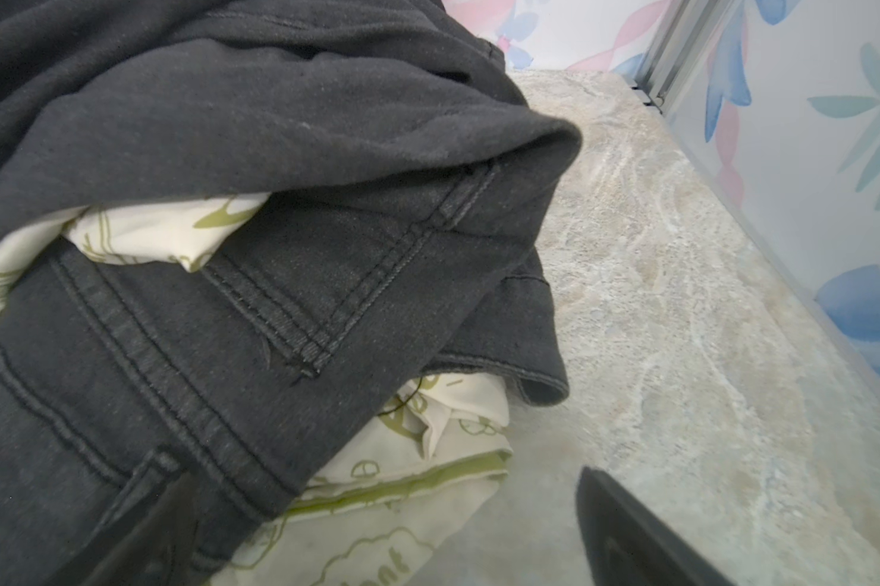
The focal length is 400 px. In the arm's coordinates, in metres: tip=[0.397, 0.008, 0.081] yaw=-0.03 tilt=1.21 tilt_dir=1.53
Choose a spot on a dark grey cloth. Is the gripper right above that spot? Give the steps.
Dark grey cloth: pixel (182, 47)
Going straight down, the gripper lands at: (378, 537)
Offset right in the image ≈ -0.073 m
Offset up in the image ≈ 0.122 m
Image right, in the arm's axes = (cos(yaw), sin(yaw)) = (cos(-0.03), sin(-0.03)) = (1.000, -0.030)
Image up, in the arm's axes = (-sin(yaw), cos(yaw)) = (0.030, 1.000)
Move = offset right × image right + offset up × image up = -0.073 × (1.000, -0.030) + 0.122 × (0.030, 1.000) = (-0.069, 0.124) m
Target = tip + move = (0.397, 0.008) + (-0.069, 0.124) = (0.328, 0.132) m
Distance to move = √((-0.069)² + 0.124²) = 0.142 m
Lined up (within 0.02 m)? 0.142 ≥ 0.02, so no
